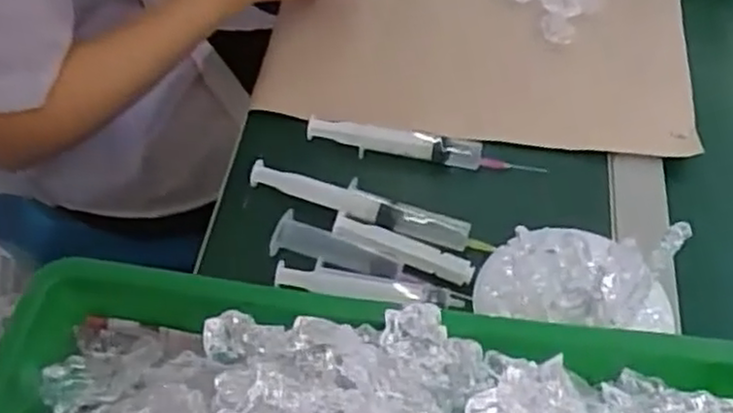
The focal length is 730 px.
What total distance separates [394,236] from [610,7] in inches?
13.25

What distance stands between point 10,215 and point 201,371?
57.4cm

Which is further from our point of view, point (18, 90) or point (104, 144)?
point (104, 144)

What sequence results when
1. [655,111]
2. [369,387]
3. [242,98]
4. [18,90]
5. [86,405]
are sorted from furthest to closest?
1. [242,98]
2. [655,111]
3. [18,90]
4. [86,405]
5. [369,387]

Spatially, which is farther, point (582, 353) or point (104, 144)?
point (104, 144)

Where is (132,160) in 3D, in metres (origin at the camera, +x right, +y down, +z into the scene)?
(-0.225, -0.044, 0.702)

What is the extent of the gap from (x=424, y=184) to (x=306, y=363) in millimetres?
250

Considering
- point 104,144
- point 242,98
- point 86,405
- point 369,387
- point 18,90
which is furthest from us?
point 242,98

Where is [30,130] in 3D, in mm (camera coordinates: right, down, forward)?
(-263, -60, 573)

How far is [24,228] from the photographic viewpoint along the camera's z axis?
881 mm

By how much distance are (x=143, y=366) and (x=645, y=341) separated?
0.919ft

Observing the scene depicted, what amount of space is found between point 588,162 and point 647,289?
0.133 meters

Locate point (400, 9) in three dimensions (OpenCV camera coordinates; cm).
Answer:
(3.4, -19.3, 71.7)

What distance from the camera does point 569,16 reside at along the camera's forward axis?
68.1 cm

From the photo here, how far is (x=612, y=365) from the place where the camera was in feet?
1.315

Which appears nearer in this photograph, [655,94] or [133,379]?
[133,379]

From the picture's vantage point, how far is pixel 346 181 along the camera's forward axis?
55.2cm

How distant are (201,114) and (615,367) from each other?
0.488 metres

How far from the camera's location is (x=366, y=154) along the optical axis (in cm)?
59.4

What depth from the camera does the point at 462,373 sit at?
0.383 metres

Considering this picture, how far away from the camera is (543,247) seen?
20.10 inches

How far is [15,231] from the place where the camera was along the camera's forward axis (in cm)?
88.3

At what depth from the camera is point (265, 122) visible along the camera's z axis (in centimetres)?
61.0
